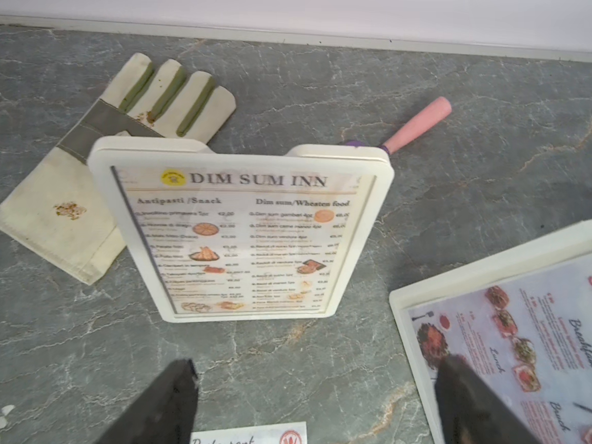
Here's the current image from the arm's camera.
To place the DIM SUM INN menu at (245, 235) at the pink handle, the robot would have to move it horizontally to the right in the image.
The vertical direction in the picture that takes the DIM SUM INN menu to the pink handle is up.
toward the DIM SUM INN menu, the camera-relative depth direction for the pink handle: closer
